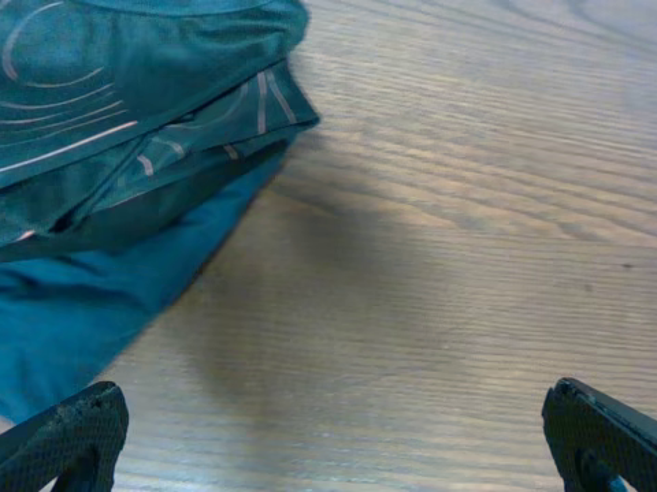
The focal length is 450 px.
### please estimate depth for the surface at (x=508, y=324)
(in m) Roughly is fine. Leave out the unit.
0.29

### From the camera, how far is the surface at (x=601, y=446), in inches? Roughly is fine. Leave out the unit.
3

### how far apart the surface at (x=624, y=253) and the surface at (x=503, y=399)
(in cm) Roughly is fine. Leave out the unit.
15

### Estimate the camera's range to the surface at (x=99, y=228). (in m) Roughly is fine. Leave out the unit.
0.20

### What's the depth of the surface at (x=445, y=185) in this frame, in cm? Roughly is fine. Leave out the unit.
32

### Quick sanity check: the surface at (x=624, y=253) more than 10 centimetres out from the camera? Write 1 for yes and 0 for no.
1

